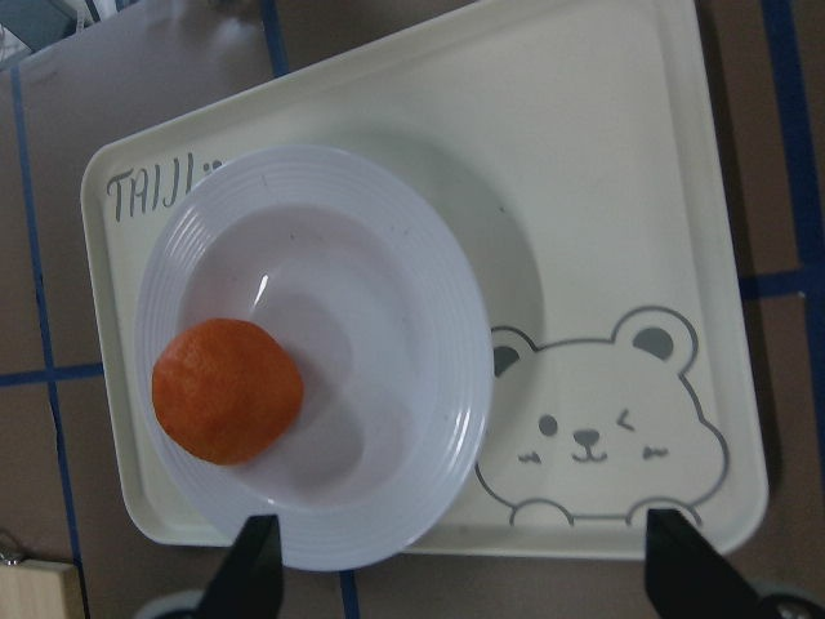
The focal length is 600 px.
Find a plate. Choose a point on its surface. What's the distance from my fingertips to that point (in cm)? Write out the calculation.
Where the fingertips would meet: at (459, 525), depth ≈ 16.0 cm
Plate: at (302, 241), depth ≈ 34.0 cm
Ahead = object depth - fingertip depth = 34.0 - 16.0 = 18.0 cm
Right of the fingertips ≈ -7.6 cm
Down from the fingertips ≈ -9.6 cm
Total distance = √(ahead² + right² + down²) = √(18.0² + (-7.6)² + (-9.6)²) = 21.8 cm
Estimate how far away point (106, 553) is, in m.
0.431
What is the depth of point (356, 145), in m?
0.324
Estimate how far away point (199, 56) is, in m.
0.369
